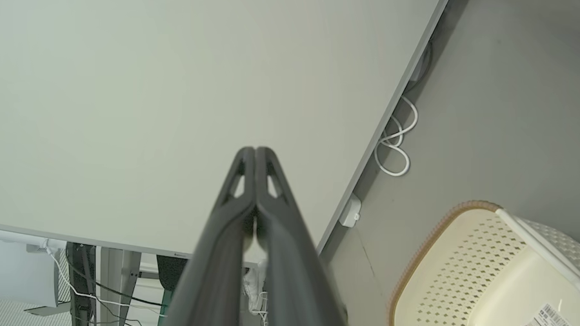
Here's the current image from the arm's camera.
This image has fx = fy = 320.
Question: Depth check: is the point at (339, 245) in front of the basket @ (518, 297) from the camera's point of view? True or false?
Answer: false

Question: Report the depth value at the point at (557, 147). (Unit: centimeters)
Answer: about 49.5 cm

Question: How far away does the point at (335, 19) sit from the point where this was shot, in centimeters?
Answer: about 65.4 cm

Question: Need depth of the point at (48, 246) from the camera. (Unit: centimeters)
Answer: about 96.0 cm

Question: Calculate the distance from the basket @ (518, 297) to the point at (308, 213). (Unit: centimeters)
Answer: about 52.5 cm

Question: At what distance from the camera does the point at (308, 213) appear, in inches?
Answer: about 36.9 in

